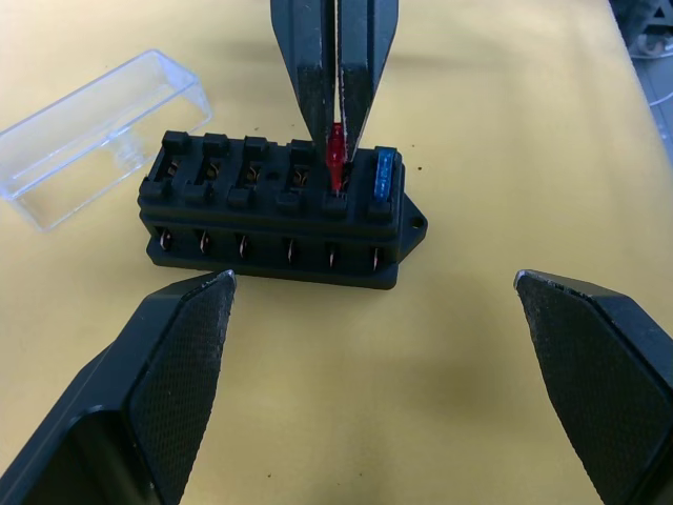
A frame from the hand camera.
The blue fuse at <386, 155> is at a depth of 134 millimeters.
In the real world, the longest dimension of the black fuse box is about 100 millimeters.
Looking through the camera, the red fuse at <338, 144> is about 124 millimeters away.
